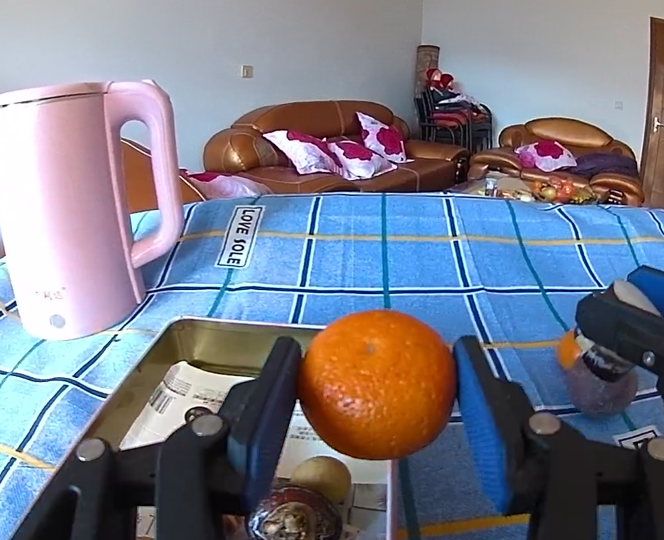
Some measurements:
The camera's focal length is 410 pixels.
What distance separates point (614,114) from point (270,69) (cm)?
About 327.5 cm.
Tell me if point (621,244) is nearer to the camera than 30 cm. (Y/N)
N
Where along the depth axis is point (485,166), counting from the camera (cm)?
Roughly 318.9 cm from the viewpoint.
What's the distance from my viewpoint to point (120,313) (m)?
It's 0.342 m away.
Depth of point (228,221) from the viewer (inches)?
Estimated at 17.8 in.
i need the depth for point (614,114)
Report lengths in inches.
Somewhere near 122.3 in.
